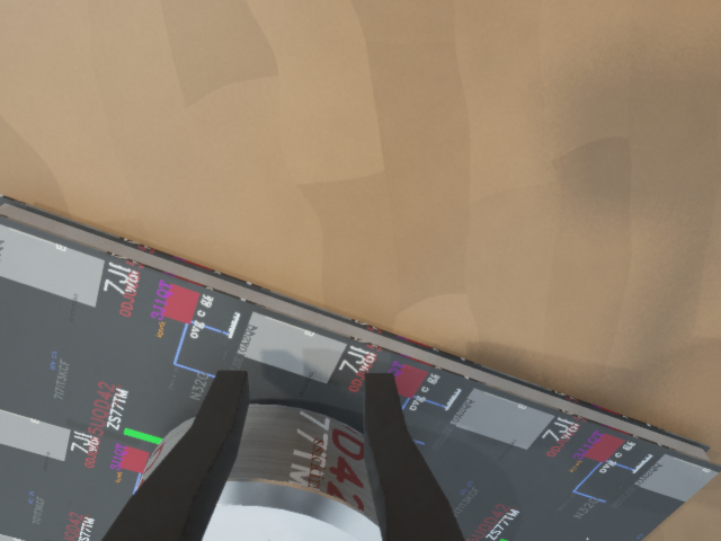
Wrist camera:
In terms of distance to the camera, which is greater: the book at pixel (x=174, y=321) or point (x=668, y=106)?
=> the book at pixel (x=174, y=321)
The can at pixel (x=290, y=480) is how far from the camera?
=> 5.5 inches
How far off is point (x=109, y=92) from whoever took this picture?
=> 5.1 inches
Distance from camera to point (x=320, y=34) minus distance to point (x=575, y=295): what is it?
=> -1.3 inches
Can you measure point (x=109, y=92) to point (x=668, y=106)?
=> 5.2 inches
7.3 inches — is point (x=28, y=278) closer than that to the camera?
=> yes
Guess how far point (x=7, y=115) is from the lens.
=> 5.3 inches
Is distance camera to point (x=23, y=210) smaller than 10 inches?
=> yes
